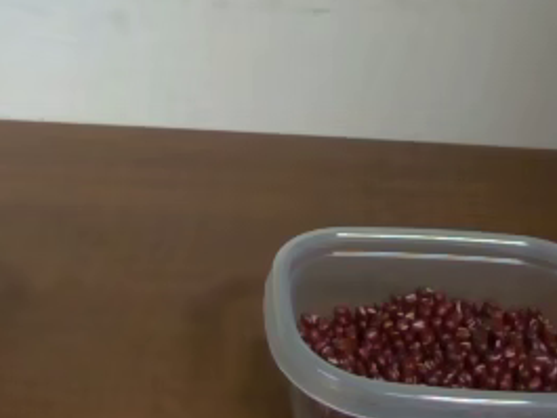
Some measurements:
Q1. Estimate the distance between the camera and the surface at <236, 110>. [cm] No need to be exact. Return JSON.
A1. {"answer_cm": 62}

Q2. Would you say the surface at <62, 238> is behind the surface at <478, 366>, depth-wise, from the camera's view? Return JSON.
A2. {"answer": true}

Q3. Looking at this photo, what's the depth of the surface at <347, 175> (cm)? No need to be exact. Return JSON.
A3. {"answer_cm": 57}

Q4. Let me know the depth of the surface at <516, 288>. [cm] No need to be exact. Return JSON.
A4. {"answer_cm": 35}

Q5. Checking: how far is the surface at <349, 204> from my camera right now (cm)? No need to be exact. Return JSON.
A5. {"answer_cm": 52}

